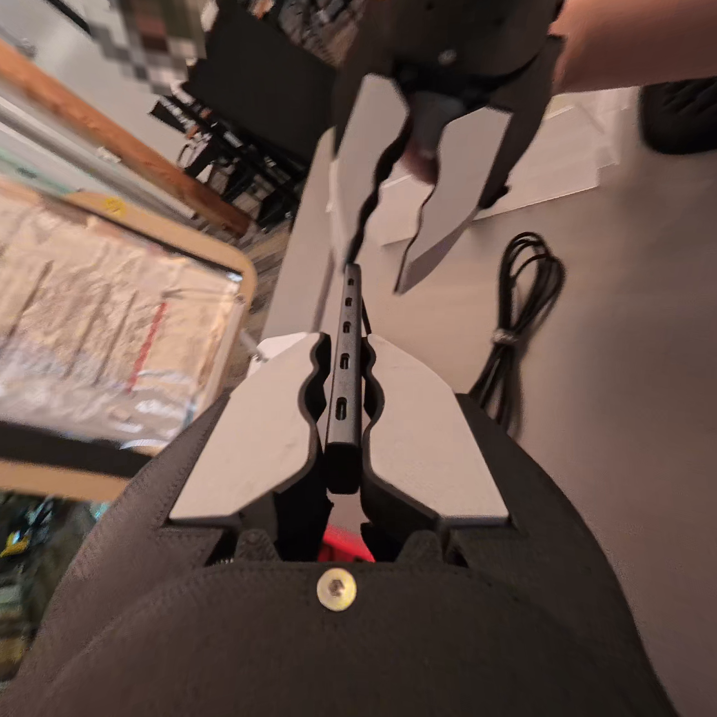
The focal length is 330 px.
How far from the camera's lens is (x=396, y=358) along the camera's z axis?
111 mm

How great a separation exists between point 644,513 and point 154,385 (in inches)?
18.07

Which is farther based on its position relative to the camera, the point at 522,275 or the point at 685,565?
the point at 522,275

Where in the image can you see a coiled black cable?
[519, 304]

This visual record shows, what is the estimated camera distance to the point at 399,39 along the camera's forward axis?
151 millimetres

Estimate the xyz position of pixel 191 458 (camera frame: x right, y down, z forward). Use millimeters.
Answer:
(-39, 23, 74)

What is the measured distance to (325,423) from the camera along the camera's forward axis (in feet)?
1.375

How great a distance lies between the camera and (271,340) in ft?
1.991

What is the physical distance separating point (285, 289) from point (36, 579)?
5.547 metres

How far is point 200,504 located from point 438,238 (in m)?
0.150

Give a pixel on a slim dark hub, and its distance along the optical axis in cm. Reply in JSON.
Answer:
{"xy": [343, 389], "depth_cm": 9.5}

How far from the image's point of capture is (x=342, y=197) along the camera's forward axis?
16.7 centimetres

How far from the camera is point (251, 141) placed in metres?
2.371

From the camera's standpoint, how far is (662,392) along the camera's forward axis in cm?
23.8

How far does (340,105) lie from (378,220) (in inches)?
11.46

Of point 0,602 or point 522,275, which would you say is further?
point 0,602

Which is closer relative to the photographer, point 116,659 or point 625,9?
point 116,659

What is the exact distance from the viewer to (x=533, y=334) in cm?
31.0

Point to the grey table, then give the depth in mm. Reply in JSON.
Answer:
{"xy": [591, 414], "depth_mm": 259}

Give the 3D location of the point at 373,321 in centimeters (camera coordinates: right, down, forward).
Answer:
(1.9, -5.1, 45.5)
